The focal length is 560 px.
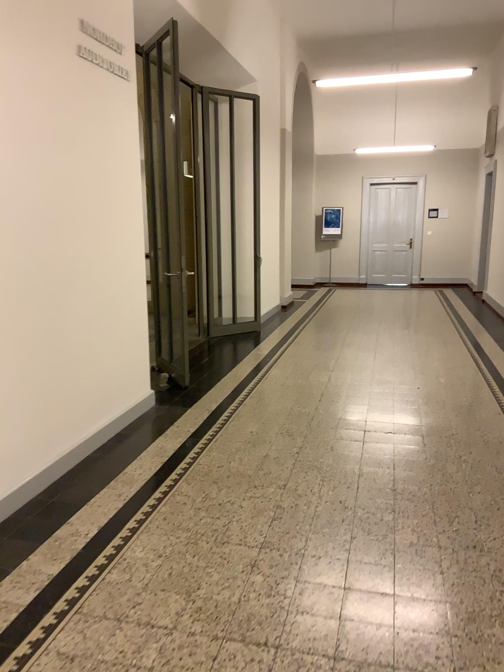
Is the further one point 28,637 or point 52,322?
point 52,322

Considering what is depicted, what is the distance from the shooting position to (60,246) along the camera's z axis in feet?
10.8

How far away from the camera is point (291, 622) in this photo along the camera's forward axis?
2.11 m

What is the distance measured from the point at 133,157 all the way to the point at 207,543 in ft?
9.49

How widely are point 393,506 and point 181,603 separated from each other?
1276 mm

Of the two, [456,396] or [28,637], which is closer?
[28,637]

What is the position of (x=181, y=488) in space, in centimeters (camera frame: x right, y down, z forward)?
(-39, 90, 317)

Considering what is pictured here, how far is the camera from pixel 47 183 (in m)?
3.14

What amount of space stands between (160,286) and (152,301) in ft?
0.47

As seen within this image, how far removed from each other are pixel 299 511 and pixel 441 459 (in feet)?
3.72

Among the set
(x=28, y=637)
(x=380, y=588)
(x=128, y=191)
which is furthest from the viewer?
(x=128, y=191)

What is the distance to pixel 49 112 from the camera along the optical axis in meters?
3.14

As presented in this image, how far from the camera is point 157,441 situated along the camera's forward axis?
384cm

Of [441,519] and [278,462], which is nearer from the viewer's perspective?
[441,519]

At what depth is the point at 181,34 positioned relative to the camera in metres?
4.61

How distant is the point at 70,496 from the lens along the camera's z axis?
306 cm

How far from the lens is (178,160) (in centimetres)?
473

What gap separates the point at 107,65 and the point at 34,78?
900mm

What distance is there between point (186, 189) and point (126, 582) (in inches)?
135

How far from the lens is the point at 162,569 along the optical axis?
7.95ft

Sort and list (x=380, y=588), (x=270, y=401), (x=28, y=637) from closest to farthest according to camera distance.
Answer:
(x=28, y=637), (x=380, y=588), (x=270, y=401)

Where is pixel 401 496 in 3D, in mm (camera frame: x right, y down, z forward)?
(822, 914, 3061)

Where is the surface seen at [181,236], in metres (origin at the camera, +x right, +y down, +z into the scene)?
(-0.61, -0.80, 4.87)
